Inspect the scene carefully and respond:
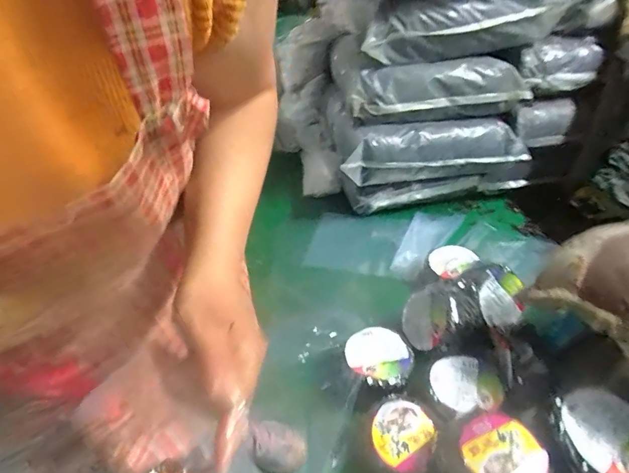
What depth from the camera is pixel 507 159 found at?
1410mm

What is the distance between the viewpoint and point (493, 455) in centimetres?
67.3

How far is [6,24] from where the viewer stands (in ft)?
0.44

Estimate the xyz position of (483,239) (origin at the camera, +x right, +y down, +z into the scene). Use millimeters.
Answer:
(611, 12, 1387)

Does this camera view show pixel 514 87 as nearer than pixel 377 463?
No

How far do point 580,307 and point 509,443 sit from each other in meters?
0.28

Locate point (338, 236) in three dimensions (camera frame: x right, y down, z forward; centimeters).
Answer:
(9.7, 0.1, 152.9)

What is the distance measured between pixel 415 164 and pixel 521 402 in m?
0.78

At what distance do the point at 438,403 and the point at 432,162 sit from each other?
81.4cm

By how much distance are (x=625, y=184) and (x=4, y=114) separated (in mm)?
1680

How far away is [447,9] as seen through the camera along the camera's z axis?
122.9cm

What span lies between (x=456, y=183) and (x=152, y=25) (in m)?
1.55

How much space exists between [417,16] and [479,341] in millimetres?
999

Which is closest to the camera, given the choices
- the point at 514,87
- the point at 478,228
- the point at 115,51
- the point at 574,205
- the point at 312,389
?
the point at 115,51

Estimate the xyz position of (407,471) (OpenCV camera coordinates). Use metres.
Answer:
(0.180, 0.456, 0.746)

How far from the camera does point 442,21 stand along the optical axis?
1.22m

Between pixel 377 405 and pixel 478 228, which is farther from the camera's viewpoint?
pixel 478 228

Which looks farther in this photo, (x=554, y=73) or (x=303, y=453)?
(x=554, y=73)

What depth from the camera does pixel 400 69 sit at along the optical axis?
1.32m

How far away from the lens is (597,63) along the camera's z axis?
129.3 cm

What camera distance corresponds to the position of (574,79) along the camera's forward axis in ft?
4.46

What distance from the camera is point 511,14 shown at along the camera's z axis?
134.8 cm

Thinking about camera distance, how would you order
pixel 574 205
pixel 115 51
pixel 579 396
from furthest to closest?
pixel 574 205
pixel 579 396
pixel 115 51
